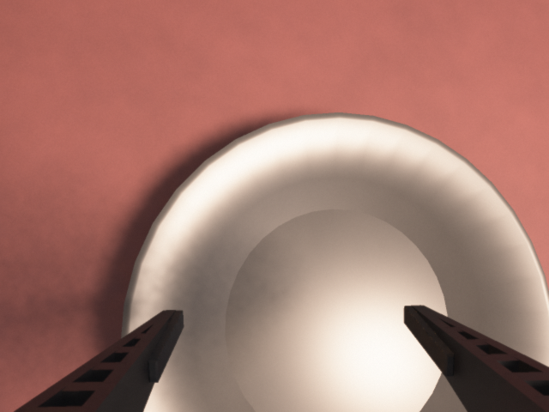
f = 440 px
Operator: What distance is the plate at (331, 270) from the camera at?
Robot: Approximately 20.9cm.
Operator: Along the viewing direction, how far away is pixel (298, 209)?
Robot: Approximately 21.0cm.
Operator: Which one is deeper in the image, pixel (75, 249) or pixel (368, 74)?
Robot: Pixel (368, 74).
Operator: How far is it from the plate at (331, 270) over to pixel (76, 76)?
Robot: Approximately 14.9cm.
